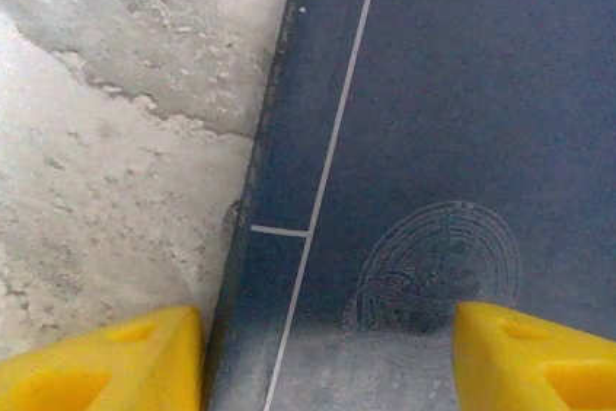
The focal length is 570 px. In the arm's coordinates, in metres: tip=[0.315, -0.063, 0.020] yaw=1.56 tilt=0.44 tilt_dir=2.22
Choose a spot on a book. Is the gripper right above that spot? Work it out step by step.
Book: at (543, 34)
Going straight down, the gripper lands at: (325, 336)
Gap right in the picture ~ 0.035 m
Gap up in the picture ~ 0.048 m
Picture right, in the arm's axes = (cos(yaw), sin(yaw)) = (cos(1.56), sin(1.56)) = (0.011, 1.000)
Picture up, in the arm's axes = (-sin(yaw), cos(yaw)) = (-1.000, 0.011)
Move = gap right * picture right + gap up * picture up = 0.035 * (0.011, 1.000) + 0.048 * (-1.000, 0.011) = (-0.048, 0.036) m
New position = tip + move = (0.315, -0.063) + (-0.048, 0.036) = (0.267, -0.027) m
Distance to move = sqrt((-0.048)**2 + 0.036**2) = 0.060 m
Lined up (within 0.02 m)? 0.060 >= 0.02, so no
